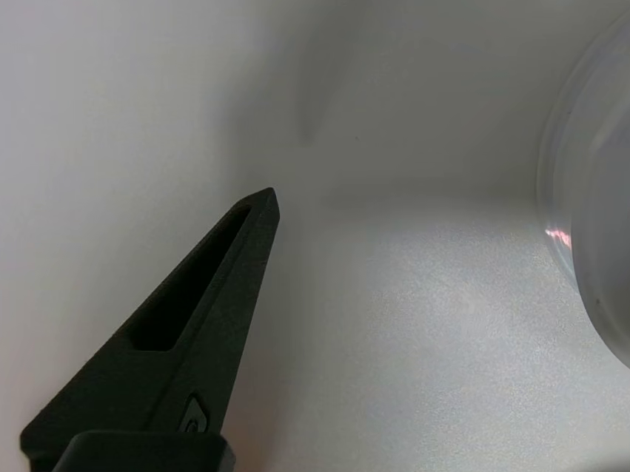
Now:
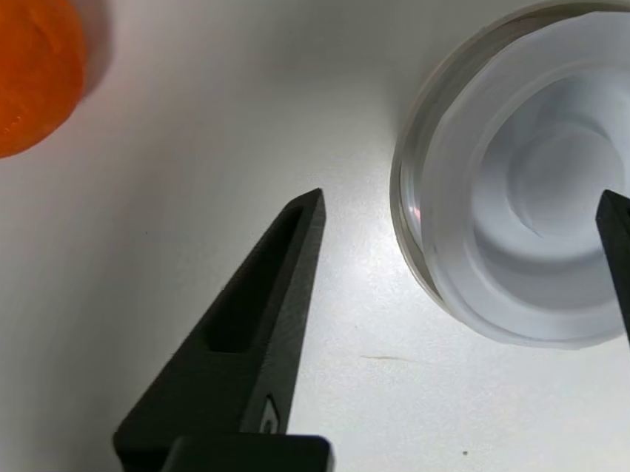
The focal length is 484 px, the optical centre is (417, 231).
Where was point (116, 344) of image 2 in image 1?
out of view
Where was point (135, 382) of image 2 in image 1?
out of view
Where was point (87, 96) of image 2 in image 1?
out of view
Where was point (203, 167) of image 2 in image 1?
out of view
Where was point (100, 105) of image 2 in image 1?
out of view
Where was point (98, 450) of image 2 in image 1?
out of view
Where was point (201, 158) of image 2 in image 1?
out of view
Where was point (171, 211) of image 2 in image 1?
out of view
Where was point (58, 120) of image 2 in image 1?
out of view
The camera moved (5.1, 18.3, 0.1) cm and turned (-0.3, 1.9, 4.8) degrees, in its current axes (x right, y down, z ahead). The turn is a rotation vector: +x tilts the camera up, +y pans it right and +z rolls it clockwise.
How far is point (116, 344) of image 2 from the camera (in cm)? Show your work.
Same point in image 1: out of view, so can't triangulate
Depth by eye ≈ 21.8 cm
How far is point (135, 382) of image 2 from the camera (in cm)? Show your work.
Same point in image 1: out of view, so can't triangulate
Depth by eye ≈ 22.5 cm
